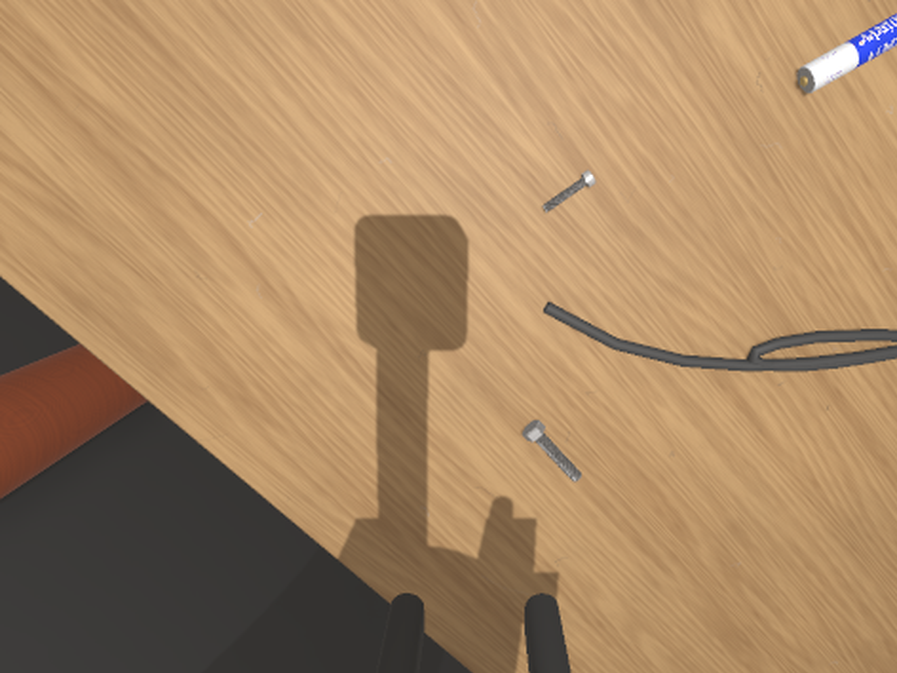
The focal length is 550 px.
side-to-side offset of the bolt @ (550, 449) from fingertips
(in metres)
right: 0.034 metres

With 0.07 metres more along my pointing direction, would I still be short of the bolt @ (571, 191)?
yes

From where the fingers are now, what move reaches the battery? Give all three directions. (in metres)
right: 0.144 metres, up: 0.164 metres and forward: 0.100 metres

